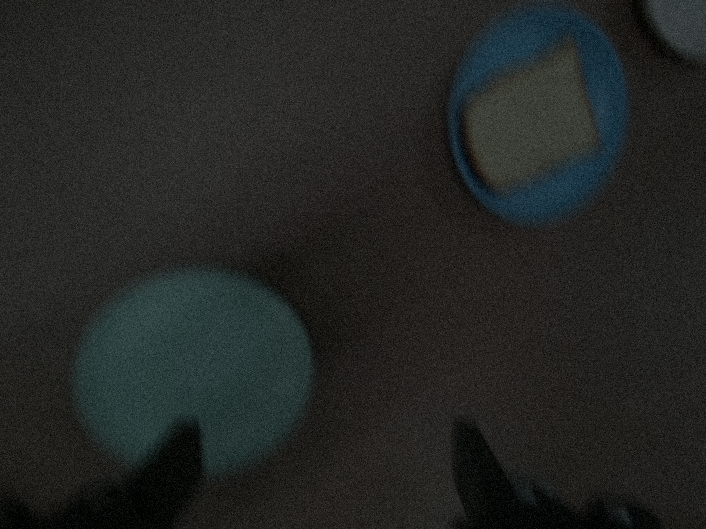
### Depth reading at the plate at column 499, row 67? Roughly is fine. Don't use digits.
Forty-two centimetres

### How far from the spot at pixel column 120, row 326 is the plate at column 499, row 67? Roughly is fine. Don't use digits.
Forty-two centimetres

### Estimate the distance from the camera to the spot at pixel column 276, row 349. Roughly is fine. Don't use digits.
Forty-one centimetres

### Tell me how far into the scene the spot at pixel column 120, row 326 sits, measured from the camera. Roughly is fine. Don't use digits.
Thirty-six centimetres

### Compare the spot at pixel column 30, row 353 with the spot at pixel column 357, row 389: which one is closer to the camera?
The spot at pixel column 30, row 353

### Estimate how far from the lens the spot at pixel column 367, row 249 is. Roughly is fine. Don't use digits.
Forty-two centimetres

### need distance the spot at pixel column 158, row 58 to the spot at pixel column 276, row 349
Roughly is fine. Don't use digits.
Twenty-seven centimetres

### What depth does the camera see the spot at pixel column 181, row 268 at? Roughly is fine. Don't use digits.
Thirty-eight centimetres

